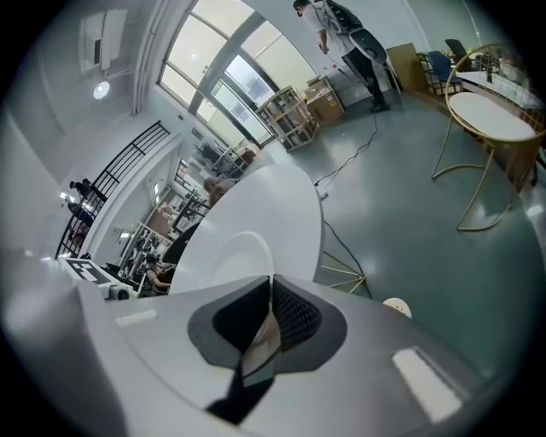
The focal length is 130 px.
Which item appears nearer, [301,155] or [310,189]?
[310,189]

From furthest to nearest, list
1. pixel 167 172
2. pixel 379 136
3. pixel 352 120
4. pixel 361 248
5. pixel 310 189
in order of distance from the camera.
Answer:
pixel 167 172
pixel 352 120
pixel 379 136
pixel 361 248
pixel 310 189

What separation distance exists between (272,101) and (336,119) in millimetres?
1153

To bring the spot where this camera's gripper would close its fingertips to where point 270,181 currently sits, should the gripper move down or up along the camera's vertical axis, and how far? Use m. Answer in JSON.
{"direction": "up", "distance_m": 0.107}

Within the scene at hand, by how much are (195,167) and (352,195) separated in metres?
5.937

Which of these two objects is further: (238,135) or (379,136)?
(238,135)

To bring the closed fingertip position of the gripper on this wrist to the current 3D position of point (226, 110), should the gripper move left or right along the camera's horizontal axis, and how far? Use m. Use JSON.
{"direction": "left", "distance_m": 1.438}

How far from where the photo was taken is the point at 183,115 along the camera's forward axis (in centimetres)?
332.7

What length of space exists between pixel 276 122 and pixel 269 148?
1.682 m

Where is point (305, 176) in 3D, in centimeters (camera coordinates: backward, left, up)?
(-16.1, -4.4, 4.8)

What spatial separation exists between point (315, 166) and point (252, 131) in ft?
10.896

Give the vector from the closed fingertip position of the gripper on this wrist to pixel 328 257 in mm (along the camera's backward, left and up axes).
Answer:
(-619, -352, -217)

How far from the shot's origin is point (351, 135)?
1314mm

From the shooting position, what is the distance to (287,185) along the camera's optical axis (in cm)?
17.8

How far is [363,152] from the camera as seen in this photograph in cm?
102.7

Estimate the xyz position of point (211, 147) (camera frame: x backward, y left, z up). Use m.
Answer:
(-4.034, 2.156, 2.329)

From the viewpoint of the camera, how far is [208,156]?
4.292m

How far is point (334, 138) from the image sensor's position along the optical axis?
1.508m

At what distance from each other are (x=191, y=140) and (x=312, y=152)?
15.970 ft

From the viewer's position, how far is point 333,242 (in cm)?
78.0

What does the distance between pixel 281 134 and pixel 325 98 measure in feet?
3.209

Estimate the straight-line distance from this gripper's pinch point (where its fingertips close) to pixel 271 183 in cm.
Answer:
14.7

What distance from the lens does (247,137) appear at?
393.4cm

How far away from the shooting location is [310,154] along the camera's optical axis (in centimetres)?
166.1

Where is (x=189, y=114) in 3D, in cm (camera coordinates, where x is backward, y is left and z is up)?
(-345.1, 291.9, 348.8)

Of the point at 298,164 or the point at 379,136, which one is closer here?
the point at 379,136

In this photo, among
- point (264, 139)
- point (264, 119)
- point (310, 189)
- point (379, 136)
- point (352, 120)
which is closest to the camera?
point (310, 189)
